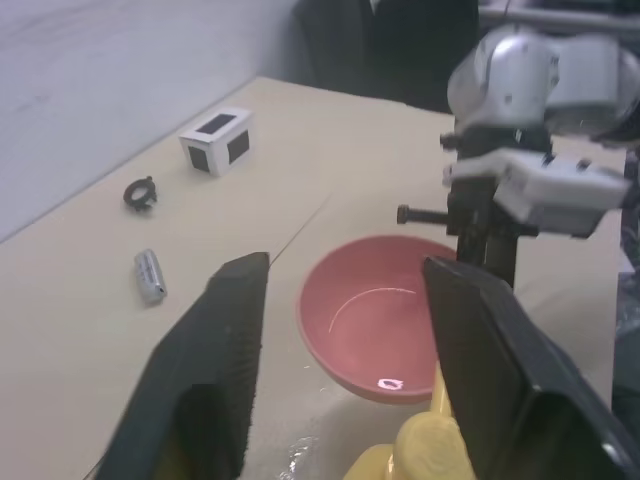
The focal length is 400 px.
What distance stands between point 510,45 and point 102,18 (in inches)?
22.75

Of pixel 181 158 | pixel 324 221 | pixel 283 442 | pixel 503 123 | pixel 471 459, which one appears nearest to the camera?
pixel 471 459

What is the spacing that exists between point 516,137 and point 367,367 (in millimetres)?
182

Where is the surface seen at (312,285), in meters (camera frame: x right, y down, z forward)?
(-0.006, 0.032, 0.289)

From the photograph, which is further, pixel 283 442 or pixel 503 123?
pixel 283 442

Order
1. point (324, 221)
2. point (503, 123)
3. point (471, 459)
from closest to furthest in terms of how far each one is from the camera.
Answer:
point (471, 459) < point (503, 123) < point (324, 221)

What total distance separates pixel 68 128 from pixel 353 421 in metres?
0.554

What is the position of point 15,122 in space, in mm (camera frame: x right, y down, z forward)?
(-396, -155, 504)

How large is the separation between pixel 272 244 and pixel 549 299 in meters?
0.309

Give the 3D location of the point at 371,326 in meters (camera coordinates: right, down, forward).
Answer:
(0.039, 0.065, 0.301)

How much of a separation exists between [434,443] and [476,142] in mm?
187

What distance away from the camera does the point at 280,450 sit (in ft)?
0.991

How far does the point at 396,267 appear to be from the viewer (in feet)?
1.038

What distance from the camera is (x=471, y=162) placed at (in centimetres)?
24.7

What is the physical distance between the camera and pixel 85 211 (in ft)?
1.821

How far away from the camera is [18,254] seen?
495 millimetres

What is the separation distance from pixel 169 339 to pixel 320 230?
0.429 meters

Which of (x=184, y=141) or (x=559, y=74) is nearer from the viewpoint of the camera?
(x=559, y=74)

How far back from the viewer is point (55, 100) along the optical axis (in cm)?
53.7

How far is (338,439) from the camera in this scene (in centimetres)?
30.4

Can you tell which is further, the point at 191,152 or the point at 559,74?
the point at 191,152

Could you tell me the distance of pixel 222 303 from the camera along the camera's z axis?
73mm

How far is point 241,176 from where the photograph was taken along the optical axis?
59.2cm
